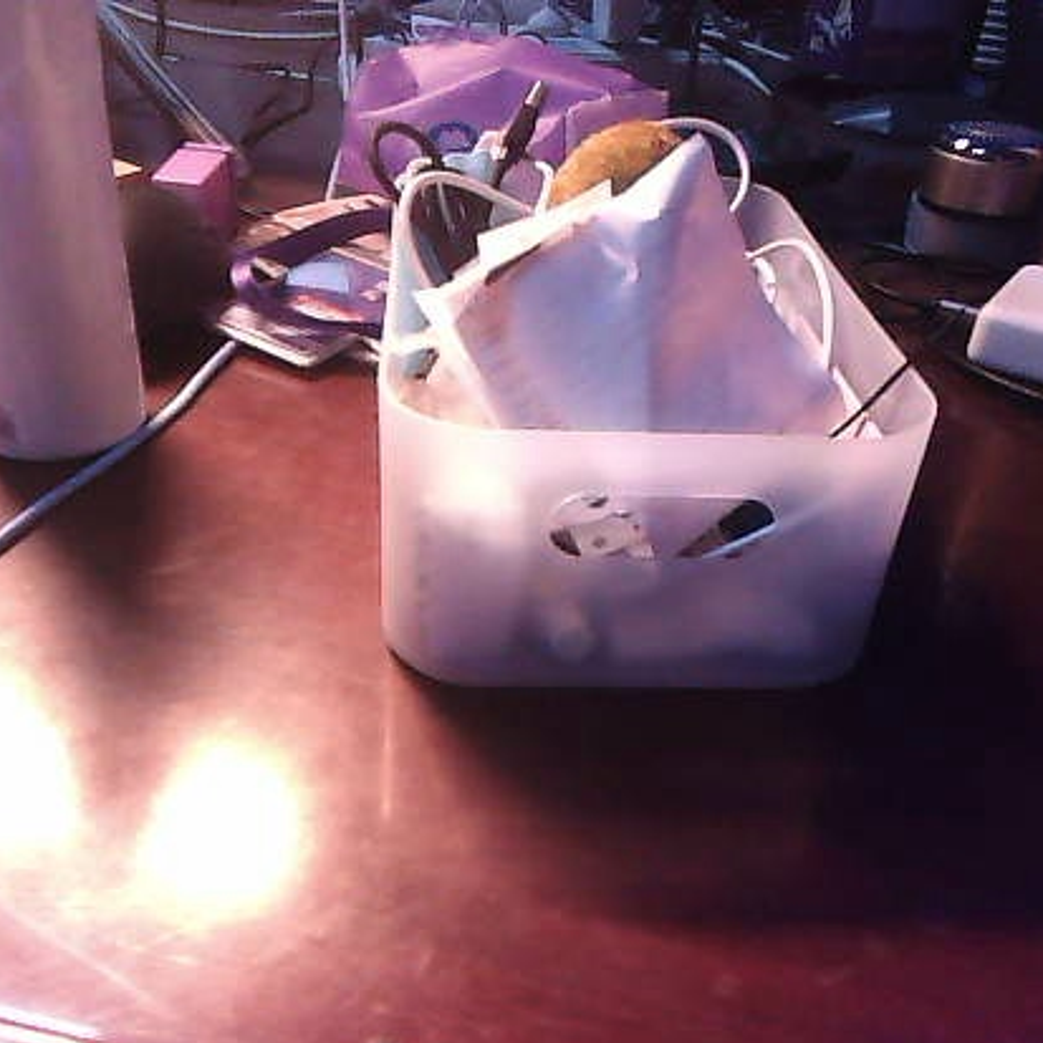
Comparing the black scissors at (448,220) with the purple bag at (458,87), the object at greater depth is the purple bag.
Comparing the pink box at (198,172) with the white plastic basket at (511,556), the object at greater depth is the pink box.
